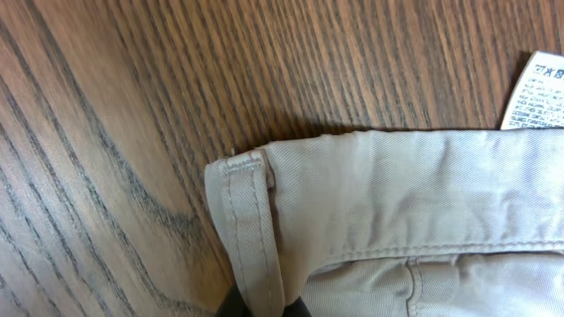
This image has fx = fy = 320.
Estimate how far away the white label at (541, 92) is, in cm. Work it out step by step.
True size ~ 2.5 cm
Edge pixels: (541, 52), (541, 127)
Apparent size = 127 - 52 = 75 px
Depth = focal length * true size / apparent size = 320 * 2.5 / 75 = 10.7 cm
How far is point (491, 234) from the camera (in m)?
0.117
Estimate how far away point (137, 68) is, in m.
0.093
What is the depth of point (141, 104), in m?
0.095
